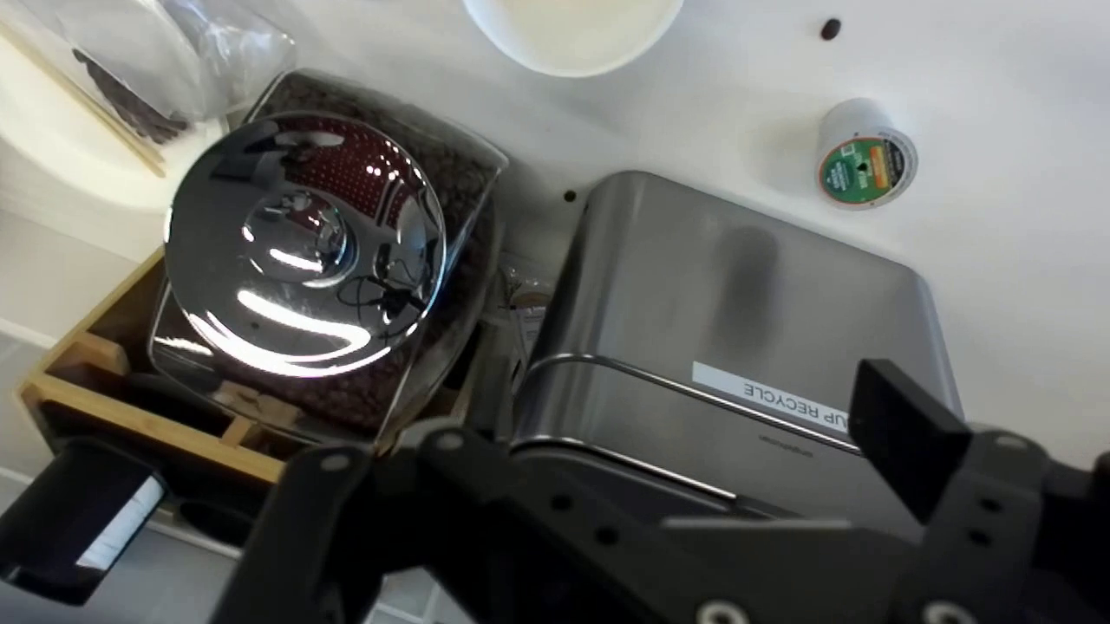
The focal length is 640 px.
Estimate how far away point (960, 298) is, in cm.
42.0
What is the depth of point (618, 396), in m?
0.28
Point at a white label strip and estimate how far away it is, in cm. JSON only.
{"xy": [106, 549], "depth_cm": 38.8}
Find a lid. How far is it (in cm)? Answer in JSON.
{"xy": [306, 243], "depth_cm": 30.1}
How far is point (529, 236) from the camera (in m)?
0.47
